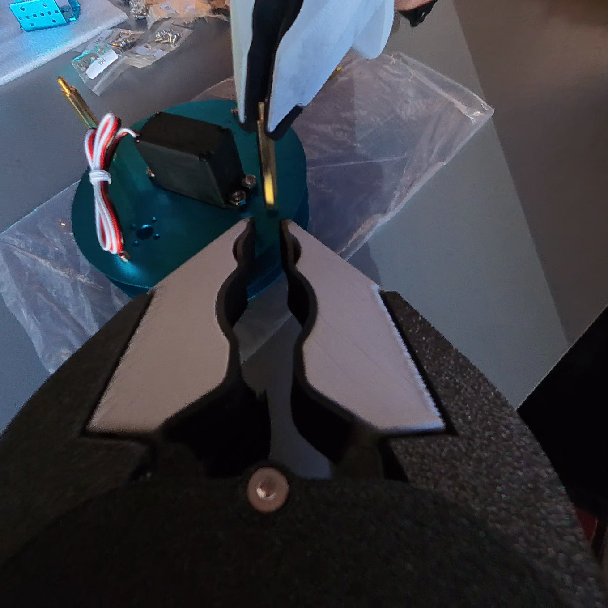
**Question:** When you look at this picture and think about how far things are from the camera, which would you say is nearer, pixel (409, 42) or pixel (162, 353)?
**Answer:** Pixel (162, 353)

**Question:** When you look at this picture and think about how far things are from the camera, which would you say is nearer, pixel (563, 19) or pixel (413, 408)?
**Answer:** Pixel (413, 408)

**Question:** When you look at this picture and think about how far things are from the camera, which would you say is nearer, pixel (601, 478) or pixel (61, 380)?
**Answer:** Pixel (61, 380)

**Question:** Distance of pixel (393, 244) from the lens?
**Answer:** About 202 millimeters

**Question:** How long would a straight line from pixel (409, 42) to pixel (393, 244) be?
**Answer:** About 191 millimeters

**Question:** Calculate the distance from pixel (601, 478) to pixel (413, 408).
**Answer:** About 280 millimeters

